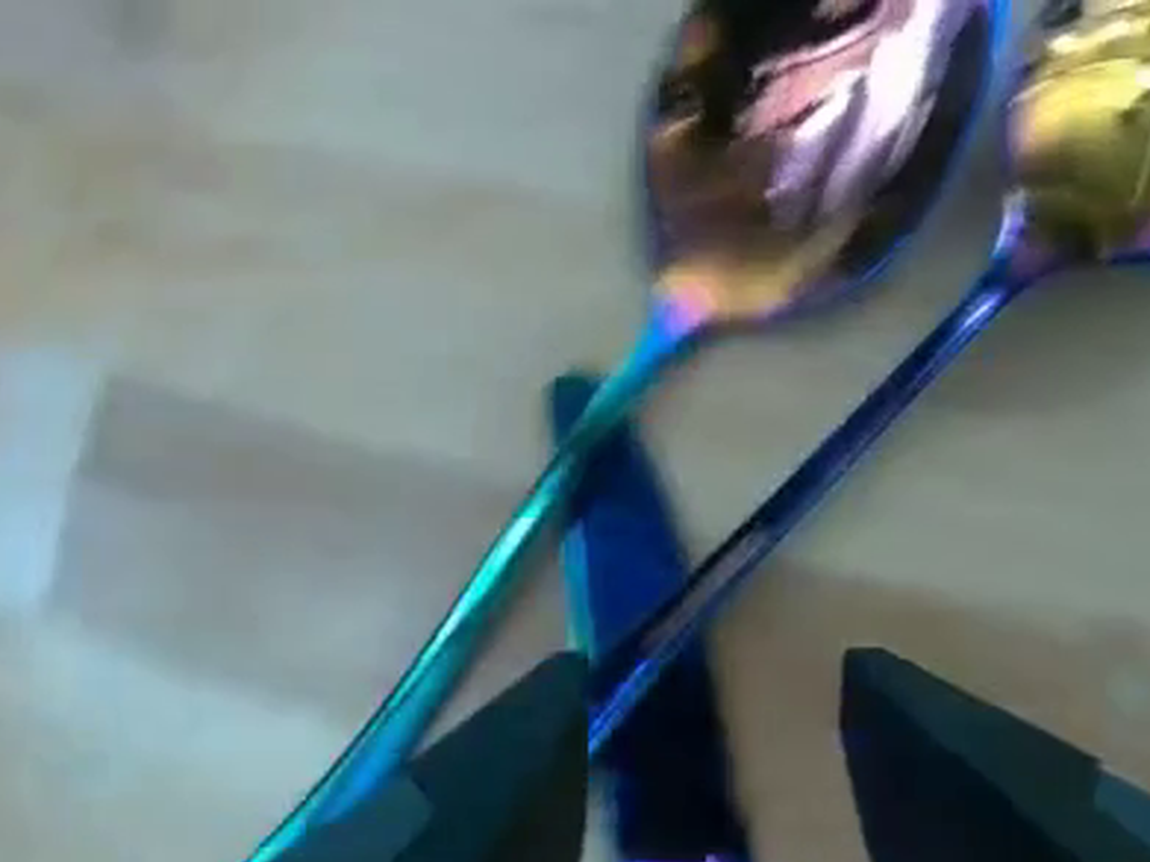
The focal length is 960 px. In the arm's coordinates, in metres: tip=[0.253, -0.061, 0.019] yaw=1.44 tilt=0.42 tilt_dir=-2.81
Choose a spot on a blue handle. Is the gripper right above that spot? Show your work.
Blue handle: pixel (651, 663)
Spot straight below the gripper: (751, 664)
Gap right in the picture ≈ -0.014 m
Gap up in the picture ≈ 0.000 m
Picture right, in the arm's axes = (cos(yaw), sin(yaw)) = (cos(1.44), sin(1.44)) = (0.130, 0.991)
Picture up, in the arm's axes = (-sin(yaw), cos(yaw)) = (-0.991, 0.130)
Move = gap right * picture right + gap up * picture up = -0.014 * (0.130, 0.991) + 0.000 * (-0.991, 0.130) = (-0.002, -0.014) m
Goal = tip + move = (0.253, -0.061) + (-0.002, -0.014) = (0.251, -0.075) m
Length of the move = sqrt((-0.002)^2 + (-0.014)^2) = 0.014 m
Lined up (within 0.02 m)? 0.014 < 0.02, so yes
